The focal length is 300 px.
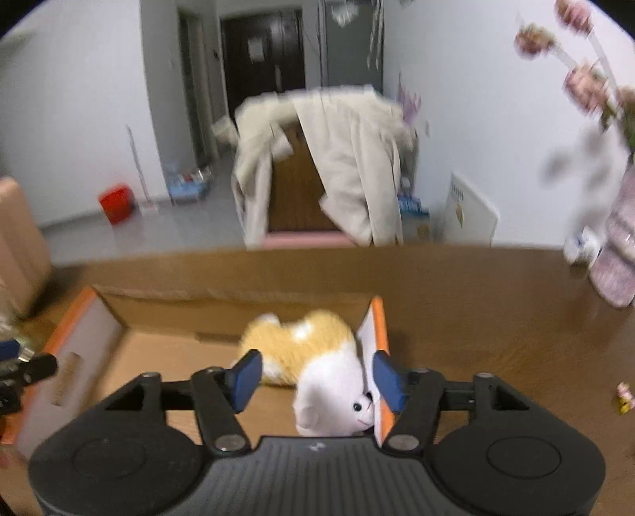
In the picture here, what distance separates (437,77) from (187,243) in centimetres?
185.8

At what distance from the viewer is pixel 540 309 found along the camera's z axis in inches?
12.70

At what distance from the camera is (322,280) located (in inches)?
15.11

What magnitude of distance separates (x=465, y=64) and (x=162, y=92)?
2.458 m

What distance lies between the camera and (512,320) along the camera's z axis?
1.027 feet

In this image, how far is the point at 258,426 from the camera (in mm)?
232

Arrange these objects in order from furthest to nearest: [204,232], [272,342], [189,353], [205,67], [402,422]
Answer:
[205,67] → [204,232] → [189,353] → [272,342] → [402,422]

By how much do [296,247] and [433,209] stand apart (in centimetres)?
124.0

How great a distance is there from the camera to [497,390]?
0.258ft

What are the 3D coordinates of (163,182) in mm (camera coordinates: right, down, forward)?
(-1405, -940, 2281)

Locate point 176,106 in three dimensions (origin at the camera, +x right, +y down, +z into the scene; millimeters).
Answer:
(-1424, -1790, 2283)

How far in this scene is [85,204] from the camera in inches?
89.01

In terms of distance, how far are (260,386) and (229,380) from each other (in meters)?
0.176

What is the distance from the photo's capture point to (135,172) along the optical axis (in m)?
2.165

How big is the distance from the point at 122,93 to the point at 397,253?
2.665 metres

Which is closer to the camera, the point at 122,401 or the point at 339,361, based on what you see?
the point at 122,401

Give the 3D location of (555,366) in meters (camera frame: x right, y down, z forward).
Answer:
(0.275, 0.092, 0.253)

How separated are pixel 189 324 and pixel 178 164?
9.349 feet

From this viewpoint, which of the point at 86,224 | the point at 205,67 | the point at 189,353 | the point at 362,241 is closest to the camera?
the point at 189,353

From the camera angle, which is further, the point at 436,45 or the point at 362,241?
the point at 436,45

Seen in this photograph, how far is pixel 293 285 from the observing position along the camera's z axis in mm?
376

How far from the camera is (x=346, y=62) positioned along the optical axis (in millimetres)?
2040
